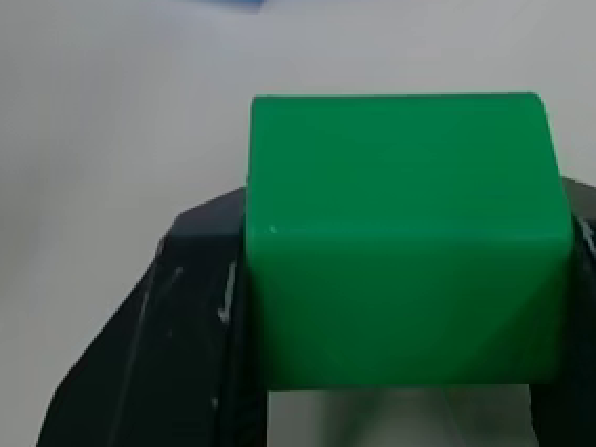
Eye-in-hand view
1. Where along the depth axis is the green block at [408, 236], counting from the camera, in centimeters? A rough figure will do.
About 7 centimetres.
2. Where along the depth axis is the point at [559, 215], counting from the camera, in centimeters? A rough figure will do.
About 7 centimetres.
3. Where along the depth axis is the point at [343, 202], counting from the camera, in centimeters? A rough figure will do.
About 7 centimetres.
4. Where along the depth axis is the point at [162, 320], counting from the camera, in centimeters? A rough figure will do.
About 7 centimetres.
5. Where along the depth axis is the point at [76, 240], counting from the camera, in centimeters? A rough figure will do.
About 12 centimetres.
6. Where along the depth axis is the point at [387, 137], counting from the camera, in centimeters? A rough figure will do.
About 8 centimetres.
